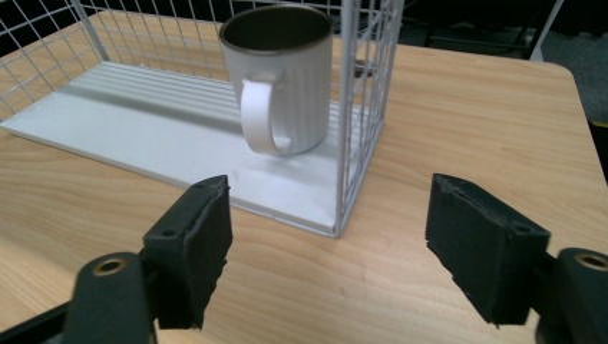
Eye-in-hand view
proximity winner the point at x=181, y=50 vs the mug near x=278, y=79: mug near x=278, y=79
depth gap the point at x=83, y=105 vs the point at x=475, y=257 (cm): 28.3
depth to the point at x=222, y=68 (cm): 42.8
closest between the point at x=201, y=194 and the point at x=557, y=227: point at x=201, y=194
Euclidean distance the point at x=222, y=68 to the mug near x=278, y=79 (cm): 24.6
